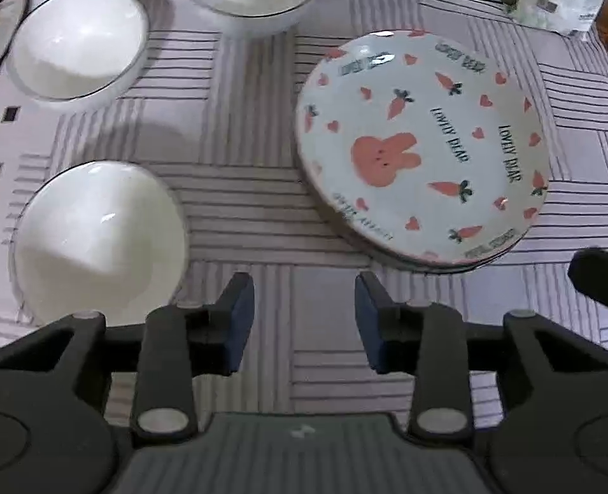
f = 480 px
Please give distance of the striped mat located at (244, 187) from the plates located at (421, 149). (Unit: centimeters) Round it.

My estimate is 14 cm.

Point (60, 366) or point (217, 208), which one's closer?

That's point (60, 366).

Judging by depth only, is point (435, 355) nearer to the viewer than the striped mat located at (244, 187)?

yep

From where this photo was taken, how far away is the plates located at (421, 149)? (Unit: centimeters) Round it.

36 cm, roughly.

